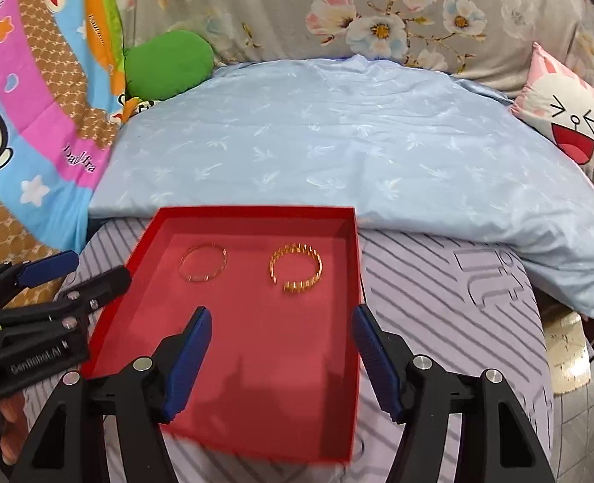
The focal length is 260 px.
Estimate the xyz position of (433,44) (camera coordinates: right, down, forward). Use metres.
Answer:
(0.504, -0.708, 0.657)

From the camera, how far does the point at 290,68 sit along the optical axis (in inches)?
29.92

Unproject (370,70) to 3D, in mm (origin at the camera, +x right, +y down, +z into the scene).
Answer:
(249, -559, 714)

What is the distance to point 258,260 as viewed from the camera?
0.983 ft

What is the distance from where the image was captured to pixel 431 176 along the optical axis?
34.0cm

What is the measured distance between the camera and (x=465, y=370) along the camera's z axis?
19.2cm

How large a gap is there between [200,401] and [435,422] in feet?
0.695

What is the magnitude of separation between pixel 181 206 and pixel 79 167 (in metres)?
0.326

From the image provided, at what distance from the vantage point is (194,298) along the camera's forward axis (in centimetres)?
26.9

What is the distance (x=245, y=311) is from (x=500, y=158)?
0.524 m

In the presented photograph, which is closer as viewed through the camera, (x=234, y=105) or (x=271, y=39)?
(x=234, y=105)

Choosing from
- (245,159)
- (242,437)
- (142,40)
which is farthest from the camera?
(142,40)

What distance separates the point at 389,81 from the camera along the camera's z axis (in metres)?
0.662

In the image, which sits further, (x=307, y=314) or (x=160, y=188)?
(x=160, y=188)

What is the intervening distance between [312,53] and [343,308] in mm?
937

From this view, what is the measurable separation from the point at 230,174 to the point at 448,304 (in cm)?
32.6

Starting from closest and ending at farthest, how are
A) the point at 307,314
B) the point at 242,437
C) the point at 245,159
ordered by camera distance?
the point at 242,437, the point at 307,314, the point at 245,159

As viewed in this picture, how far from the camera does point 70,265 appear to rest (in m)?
0.155

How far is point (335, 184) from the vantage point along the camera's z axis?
1.090 ft

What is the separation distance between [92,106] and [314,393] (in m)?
0.766

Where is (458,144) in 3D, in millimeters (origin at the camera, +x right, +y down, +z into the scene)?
(307, -182, 408)

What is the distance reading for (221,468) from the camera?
0.497ft
